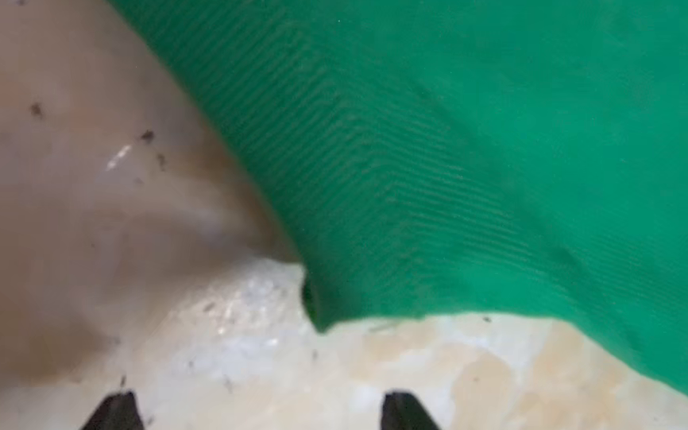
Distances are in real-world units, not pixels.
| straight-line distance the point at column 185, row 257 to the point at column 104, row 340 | 2 cm. |
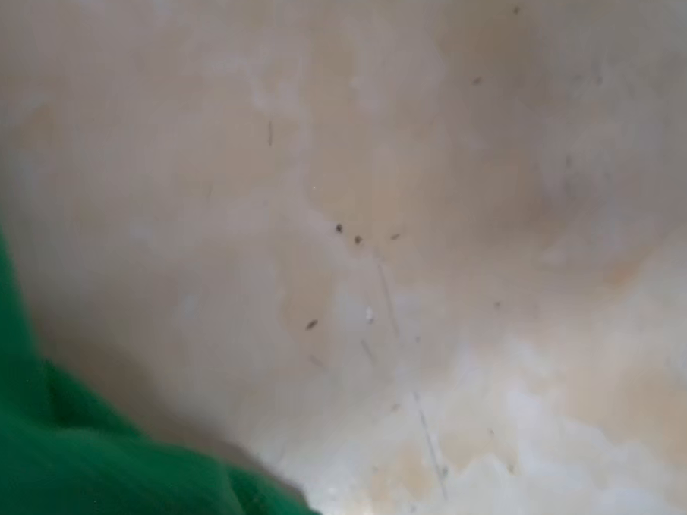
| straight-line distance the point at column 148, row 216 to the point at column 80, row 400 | 4 cm. |
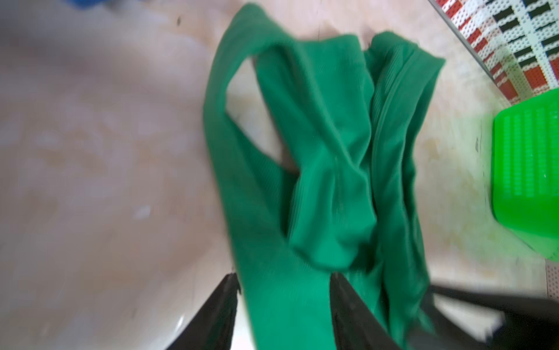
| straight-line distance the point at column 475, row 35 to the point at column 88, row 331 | 62 cm. |
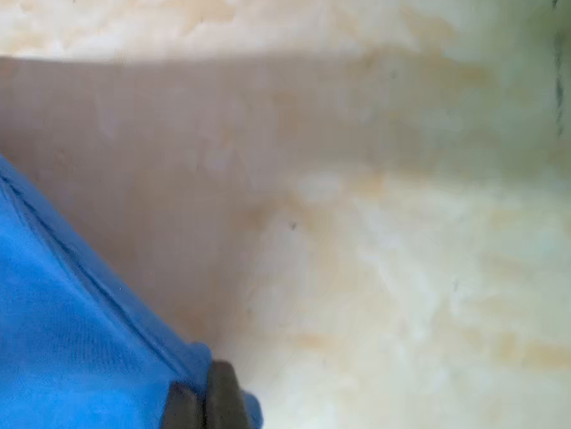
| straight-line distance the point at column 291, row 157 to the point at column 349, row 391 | 10 cm. |
